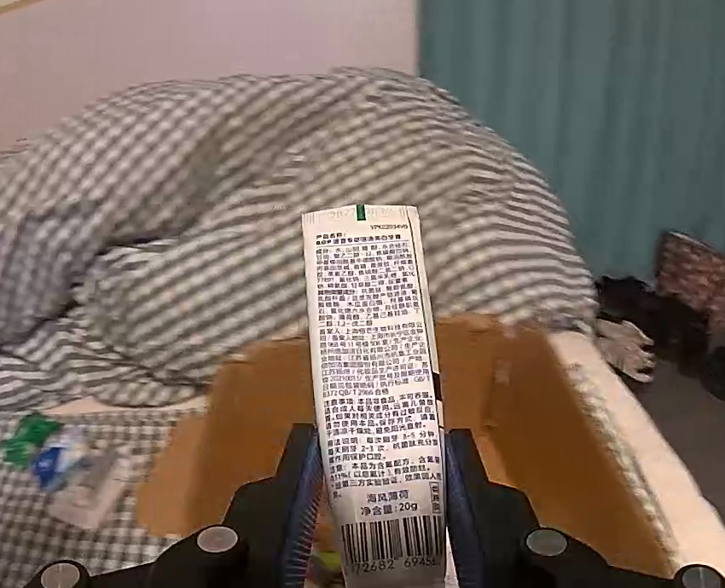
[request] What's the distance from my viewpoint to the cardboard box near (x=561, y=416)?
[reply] 34.9 cm.
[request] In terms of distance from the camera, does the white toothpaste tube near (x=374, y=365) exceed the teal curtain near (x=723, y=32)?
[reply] No.
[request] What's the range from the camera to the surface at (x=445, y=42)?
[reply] 127.9 cm.
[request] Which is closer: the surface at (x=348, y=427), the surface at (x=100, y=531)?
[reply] The surface at (x=348, y=427).
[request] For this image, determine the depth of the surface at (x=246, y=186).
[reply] 56.6 cm.
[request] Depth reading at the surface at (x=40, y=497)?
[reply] 45.4 cm.
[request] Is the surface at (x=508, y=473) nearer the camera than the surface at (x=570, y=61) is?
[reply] Yes.
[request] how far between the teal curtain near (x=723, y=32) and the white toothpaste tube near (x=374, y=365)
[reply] 187.5 cm.
